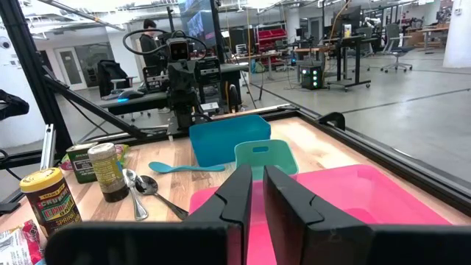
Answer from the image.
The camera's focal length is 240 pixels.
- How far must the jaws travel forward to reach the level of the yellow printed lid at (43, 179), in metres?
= 0.192
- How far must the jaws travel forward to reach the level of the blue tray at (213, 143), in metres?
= 0.389
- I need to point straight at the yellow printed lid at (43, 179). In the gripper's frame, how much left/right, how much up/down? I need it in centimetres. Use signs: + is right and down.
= [-27.9, 11.9]
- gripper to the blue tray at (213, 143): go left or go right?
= left
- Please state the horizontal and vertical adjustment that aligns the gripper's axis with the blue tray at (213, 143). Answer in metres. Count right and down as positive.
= [-0.059, 0.148]
